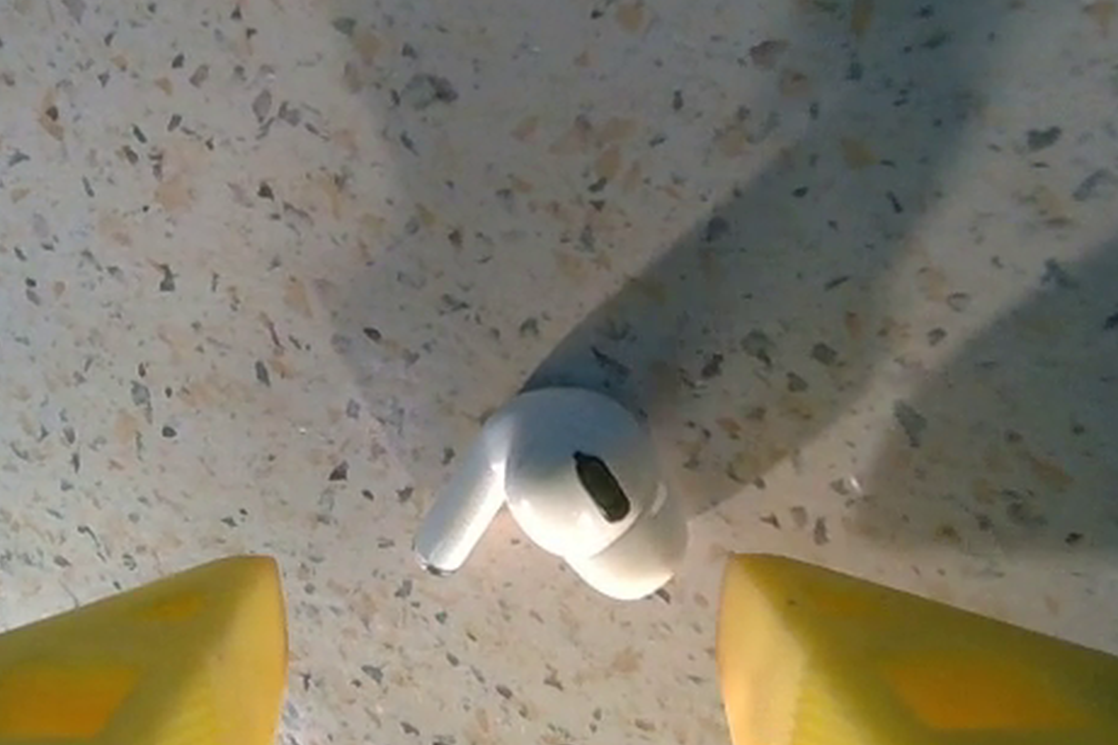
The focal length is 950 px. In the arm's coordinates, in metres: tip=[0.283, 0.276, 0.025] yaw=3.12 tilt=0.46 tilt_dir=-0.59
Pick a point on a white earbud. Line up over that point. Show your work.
White earbud: pixel (561, 455)
Spot straight below the gripper: (550, 535)
Error right in the picture ≈ 0.005 m
Error up in the picture ≈ 0.014 m
Picture right, in the arm's axes = (cos(yaw), sin(yaw)) = (cos(3.12), sin(3.12)) = (-1.000, 0.022)
Picture up, in the arm's axes = (-sin(yaw), cos(yaw)) = (-0.022, -1.000)
Move = error right × picture right + error up × picture up = 0.005 × (-1.000, 0.022) + 0.014 × (-0.022, -1.000) = (-0.005, -0.014) m
Target = tip + move = (0.283, 0.276) + (-0.005, -0.014) = (0.278, 0.262) m
Length of the move = √((-0.005)² + (-0.014)²) = 0.015 m
Lined up before moving (within 0.02 m)? 0.015 < 0.02, so yes
